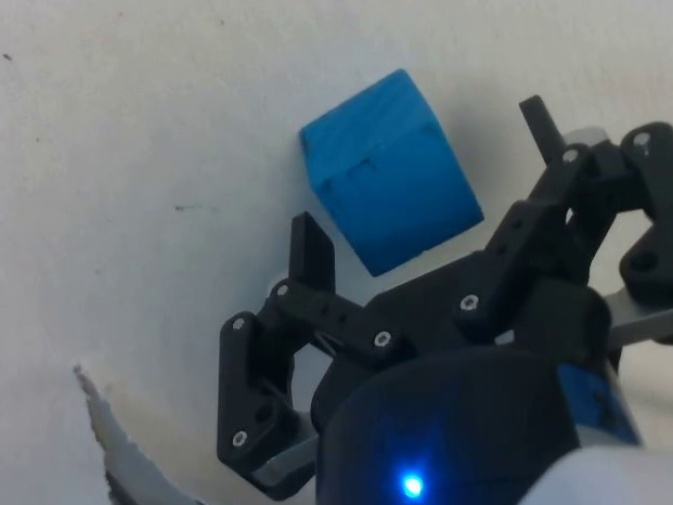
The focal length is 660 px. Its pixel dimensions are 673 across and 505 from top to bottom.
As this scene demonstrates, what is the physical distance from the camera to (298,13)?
243 millimetres

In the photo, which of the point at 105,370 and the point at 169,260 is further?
the point at 105,370

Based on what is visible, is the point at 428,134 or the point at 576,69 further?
the point at 576,69

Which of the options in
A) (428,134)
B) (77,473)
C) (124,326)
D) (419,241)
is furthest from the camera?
(77,473)

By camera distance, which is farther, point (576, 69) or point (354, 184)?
point (576, 69)

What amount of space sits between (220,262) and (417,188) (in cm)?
11.1

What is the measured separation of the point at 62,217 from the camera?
276 millimetres

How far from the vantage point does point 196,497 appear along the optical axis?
1.198ft

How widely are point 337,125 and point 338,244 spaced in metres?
0.068

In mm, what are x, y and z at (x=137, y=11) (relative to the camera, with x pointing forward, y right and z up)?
(236, -70, 85)

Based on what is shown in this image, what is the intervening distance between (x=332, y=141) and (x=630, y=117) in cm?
13.7

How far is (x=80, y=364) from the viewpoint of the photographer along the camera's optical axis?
0.321 meters

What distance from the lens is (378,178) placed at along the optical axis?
226 mm

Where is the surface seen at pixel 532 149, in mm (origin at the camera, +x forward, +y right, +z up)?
(289, 86, 45)

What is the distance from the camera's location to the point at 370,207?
232mm

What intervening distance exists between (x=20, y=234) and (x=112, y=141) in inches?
2.34

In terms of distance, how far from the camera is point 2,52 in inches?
9.33

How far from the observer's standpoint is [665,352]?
37.3 centimetres

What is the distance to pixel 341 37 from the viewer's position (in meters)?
0.250

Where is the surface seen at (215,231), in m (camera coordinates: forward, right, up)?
(0.290, -0.053, 0.009)

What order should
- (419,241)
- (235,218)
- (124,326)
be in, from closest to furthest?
(419,241)
(235,218)
(124,326)

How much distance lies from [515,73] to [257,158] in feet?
0.361

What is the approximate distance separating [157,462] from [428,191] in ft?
0.681
